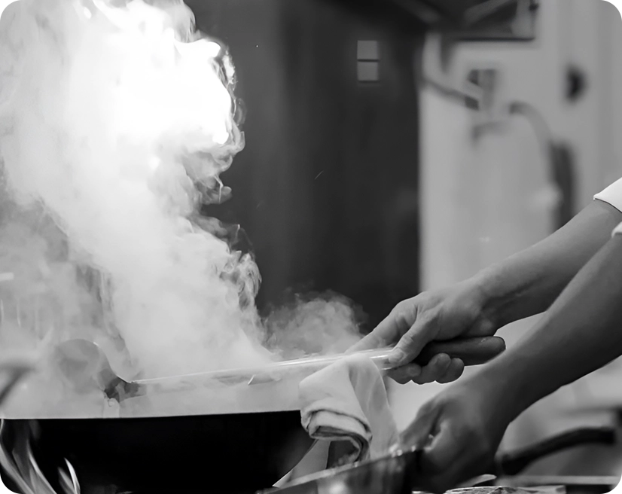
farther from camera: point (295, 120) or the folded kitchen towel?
Point (295, 120).
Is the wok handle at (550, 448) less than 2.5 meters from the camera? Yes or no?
Yes.
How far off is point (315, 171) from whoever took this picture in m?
1.46 meters.
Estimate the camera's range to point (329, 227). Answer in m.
1.45 meters.
